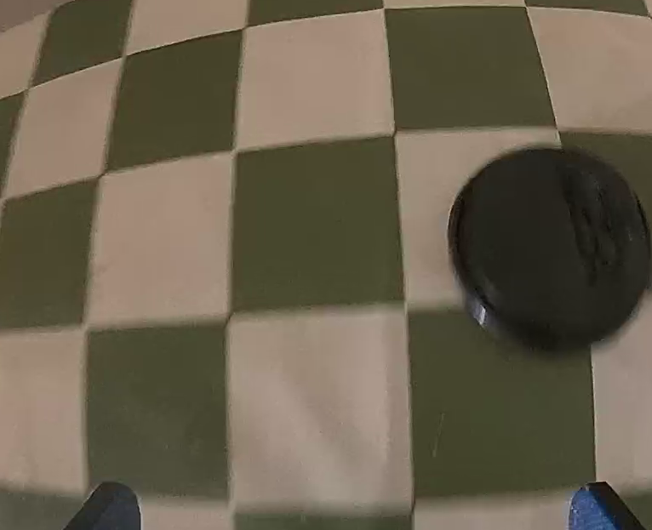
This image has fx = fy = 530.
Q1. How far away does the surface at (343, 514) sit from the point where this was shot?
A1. about 18.1cm

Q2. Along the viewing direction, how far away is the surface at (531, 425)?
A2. about 17.9cm

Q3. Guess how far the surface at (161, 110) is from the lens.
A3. about 25.1cm

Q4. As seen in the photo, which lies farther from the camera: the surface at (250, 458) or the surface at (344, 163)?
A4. the surface at (344, 163)

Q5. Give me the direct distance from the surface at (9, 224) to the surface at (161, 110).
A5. about 10.5cm

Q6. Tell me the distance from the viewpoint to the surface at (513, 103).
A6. about 21.9cm

